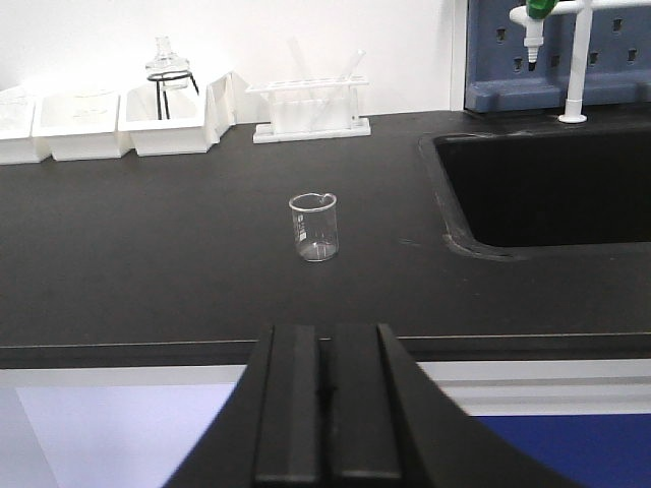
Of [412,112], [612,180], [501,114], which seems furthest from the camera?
[412,112]

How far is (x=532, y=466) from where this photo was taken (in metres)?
0.071

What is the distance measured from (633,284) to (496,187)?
1.553 ft

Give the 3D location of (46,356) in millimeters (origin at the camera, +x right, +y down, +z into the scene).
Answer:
(-232, 110, 431)

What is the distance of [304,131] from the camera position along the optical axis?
0.944 metres

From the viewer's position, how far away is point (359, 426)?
86mm

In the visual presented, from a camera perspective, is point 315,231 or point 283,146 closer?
point 315,231

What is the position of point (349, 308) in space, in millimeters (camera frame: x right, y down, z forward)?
(22, 70, 429)

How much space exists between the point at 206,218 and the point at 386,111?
559mm

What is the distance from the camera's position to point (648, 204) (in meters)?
0.867

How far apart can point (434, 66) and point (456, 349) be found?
750mm

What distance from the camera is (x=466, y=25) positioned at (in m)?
0.966

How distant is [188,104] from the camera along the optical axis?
3.099 feet

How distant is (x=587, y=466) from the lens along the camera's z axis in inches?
18.43

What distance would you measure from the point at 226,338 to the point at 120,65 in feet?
2.786

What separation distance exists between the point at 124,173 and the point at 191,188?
0.164m

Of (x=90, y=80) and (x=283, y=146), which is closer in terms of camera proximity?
(x=283, y=146)

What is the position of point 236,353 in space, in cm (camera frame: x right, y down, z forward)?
(-7.0, 10.4, 41.3)

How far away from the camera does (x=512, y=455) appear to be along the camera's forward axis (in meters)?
0.073

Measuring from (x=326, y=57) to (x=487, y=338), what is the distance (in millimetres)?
773

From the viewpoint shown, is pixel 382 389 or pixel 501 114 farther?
pixel 501 114

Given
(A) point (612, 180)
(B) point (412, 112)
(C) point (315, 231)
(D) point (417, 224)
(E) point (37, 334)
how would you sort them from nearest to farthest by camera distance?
1. (E) point (37, 334)
2. (C) point (315, 231)
3. (D) point (417, 224)
4. (A) point (612, 180)
5. (B) point (412, 112)

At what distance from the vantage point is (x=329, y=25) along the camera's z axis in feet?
3.265
